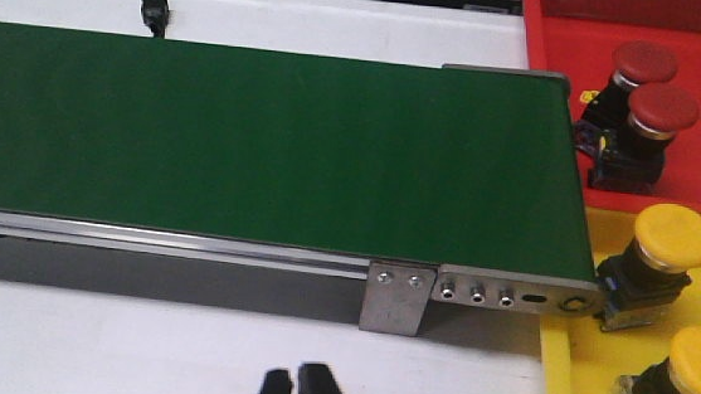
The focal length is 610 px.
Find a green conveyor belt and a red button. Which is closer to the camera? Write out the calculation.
Green conveyor belt: pixel (375, 160), depth ≈ 34.2 cm
Red button: pixel (643, 62), depth ≈ 37.7 cm
Comparison: 34.2 < 37.7
Closer: green conveyor belt
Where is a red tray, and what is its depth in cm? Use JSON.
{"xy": [579, 14], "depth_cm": 52.1}
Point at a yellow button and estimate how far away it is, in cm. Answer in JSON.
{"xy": [666, 228], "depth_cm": 30.4}
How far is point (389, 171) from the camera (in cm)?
33.7
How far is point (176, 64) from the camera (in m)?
0.384
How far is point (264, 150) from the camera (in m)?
0.345
